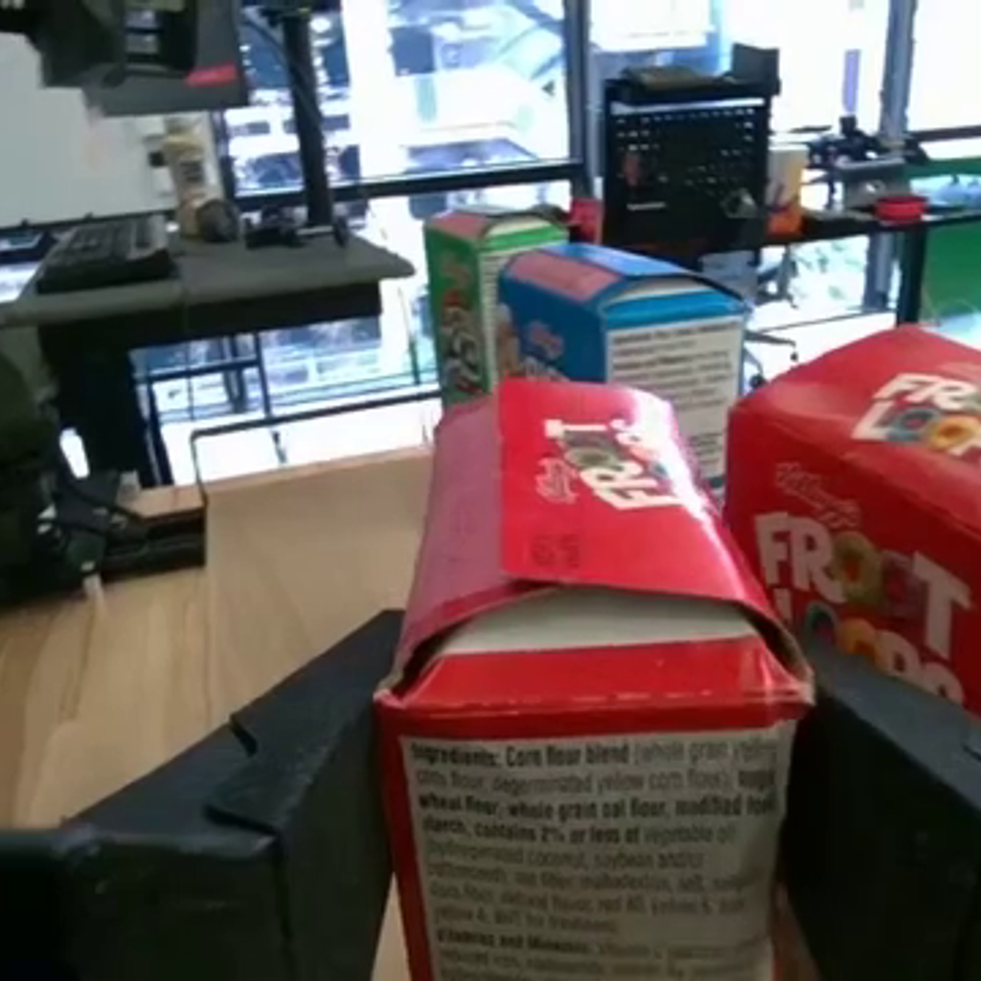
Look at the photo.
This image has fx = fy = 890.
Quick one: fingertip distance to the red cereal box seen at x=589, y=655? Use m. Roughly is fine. 0.03
